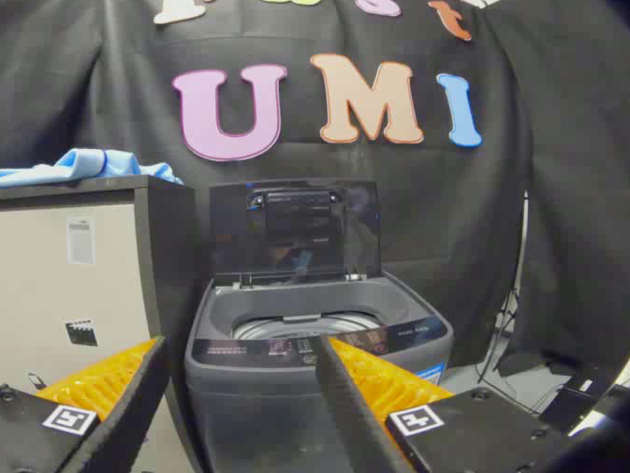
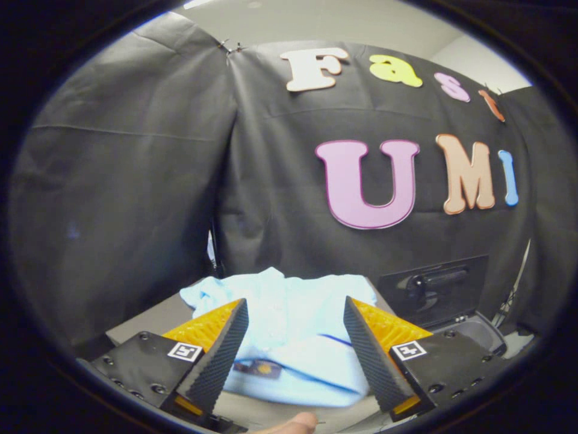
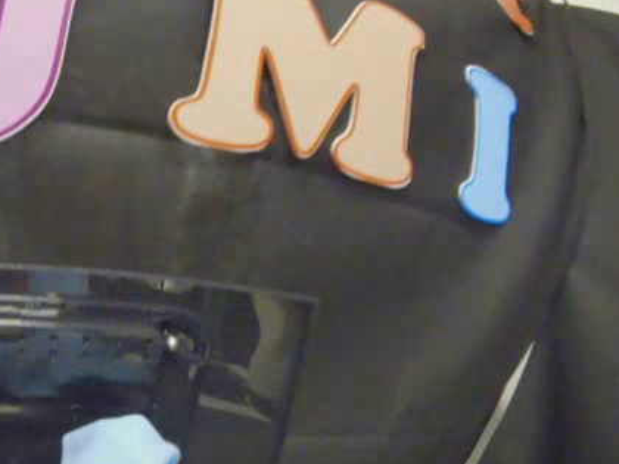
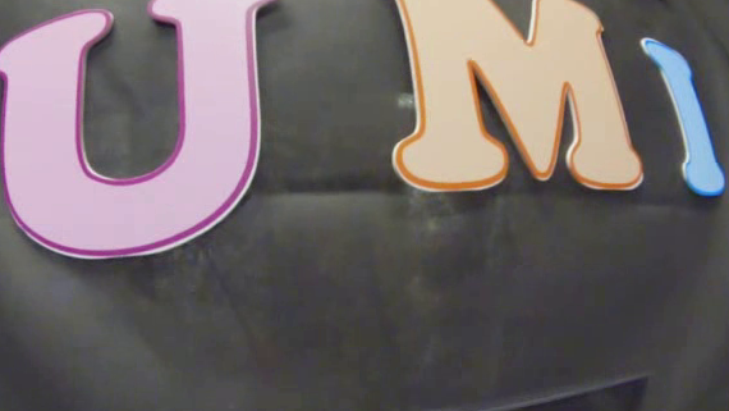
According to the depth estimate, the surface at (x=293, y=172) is 34cm from the camera.
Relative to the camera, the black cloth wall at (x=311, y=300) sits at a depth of 34cm.
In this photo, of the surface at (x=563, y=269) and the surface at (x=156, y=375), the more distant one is the surface at (x=563, y=269).
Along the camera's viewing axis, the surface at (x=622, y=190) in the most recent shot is 41cm out.
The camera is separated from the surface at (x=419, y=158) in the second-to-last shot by 64cm.
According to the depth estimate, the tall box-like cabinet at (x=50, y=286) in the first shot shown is 27cm from the camera.
